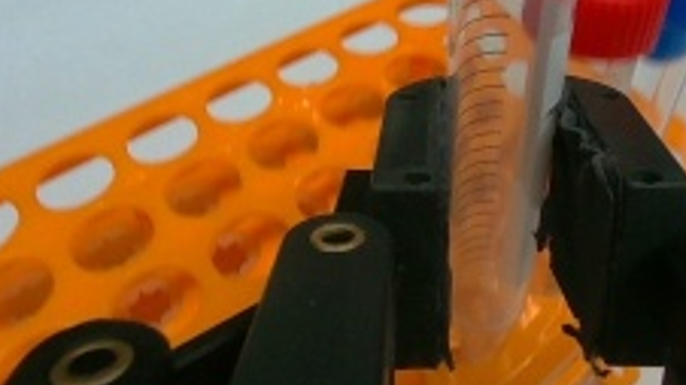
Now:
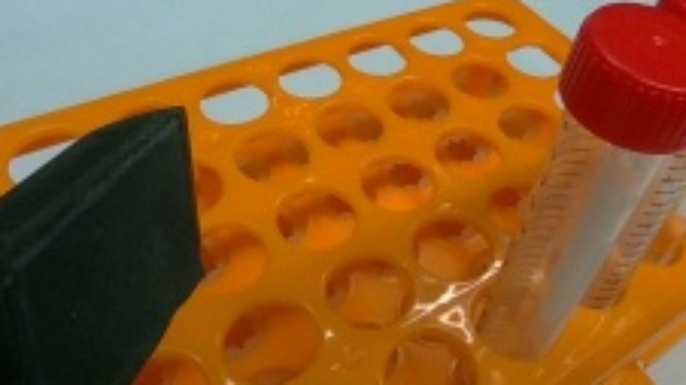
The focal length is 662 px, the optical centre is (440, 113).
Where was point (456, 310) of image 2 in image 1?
hidden
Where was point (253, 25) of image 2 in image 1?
[199, 49]
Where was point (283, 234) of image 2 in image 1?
[221, 270]
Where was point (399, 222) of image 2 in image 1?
hidden
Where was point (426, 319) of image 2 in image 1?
hidden
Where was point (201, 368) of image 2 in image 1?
out of view
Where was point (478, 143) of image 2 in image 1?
hidden
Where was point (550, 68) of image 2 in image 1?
hidden
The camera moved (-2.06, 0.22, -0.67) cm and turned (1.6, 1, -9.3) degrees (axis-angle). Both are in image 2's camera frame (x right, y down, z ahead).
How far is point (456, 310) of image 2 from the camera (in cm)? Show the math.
In image 1: hidden, so can't triangulate
Estimated depth ≈ 14.0 cm
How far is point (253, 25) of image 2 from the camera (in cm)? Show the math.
In image 1: (199, 49)
Lens distortion: small
Corrected for the turn = (199, 49) rotated by (-1.6, -1, 9.3) degrees = (199, 28)
Shift in x = 199 − 253 = -54 px
Pixels from centre = 199 − 440 = -241 px
Depth = (focal length × move right − pixels from centre × move ahead) / shift = (662 × (-2.06) − (-241) × (-0.67)) / (-54) = (-1363.72 − 161.47) / (-54) = -1525.19 / (-54) = 28.2 cm
